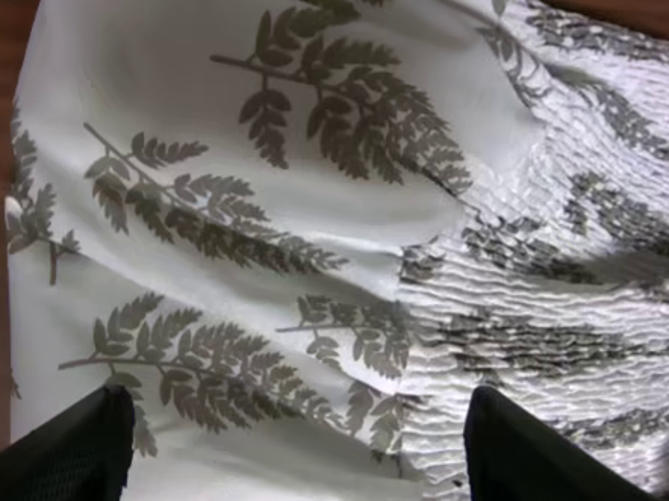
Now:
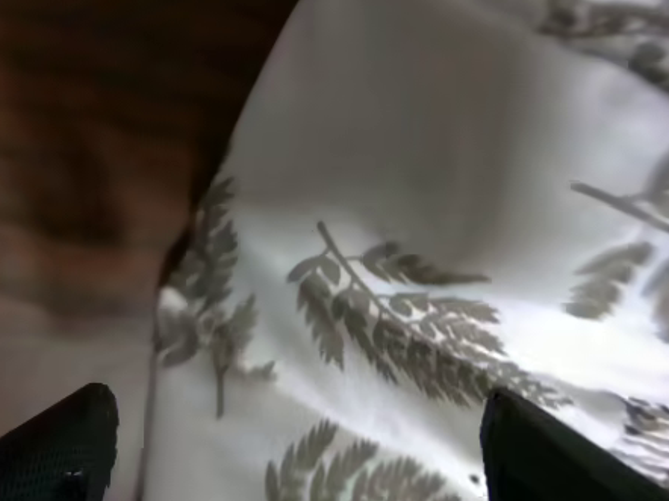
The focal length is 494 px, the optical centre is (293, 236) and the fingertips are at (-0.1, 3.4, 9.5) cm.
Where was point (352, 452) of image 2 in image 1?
[175, 317]
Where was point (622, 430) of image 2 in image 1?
[398, 281]
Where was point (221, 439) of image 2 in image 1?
[55, 299]
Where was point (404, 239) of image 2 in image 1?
[149, 129]
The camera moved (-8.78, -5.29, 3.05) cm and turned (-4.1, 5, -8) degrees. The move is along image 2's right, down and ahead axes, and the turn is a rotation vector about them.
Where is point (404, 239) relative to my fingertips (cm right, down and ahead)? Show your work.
Same point in image 1: (149, 129)
Lens distortion: small
Without the rotation = (149, 129) rotated by (4.1, -5, 8) degrees = (117, 65)
Parallax in x = 117 - 404 = -287 px
Pixels from centre = 117 - 293 = -176 px
Depth = (focal length * move right - pixels from centre * move ahead) / parallax = (494 * (-8.78) - (-176) * 3.05) / (-287) = (-4337.32 - (-536.8)) / (-287) = -3800.52 / (-287) = 13.2 cm
Right of the camera = (x - centre x) * depth / focal length = (404 - 293) * 13.2 / 494 = 3.0 cm
Down from the camera = (y - centre y) * depth / focal length = (239 - 236) * 13.2 / 494 = 0.1 cm
Offset = (right, down, depth) - fingertips = (3.0, 0.1, 13.2) - (-0.1, 3.4, 9.5) = (3.1, -3.3, 3.7) cm
If I closed now, would that point be between the fingertips? no
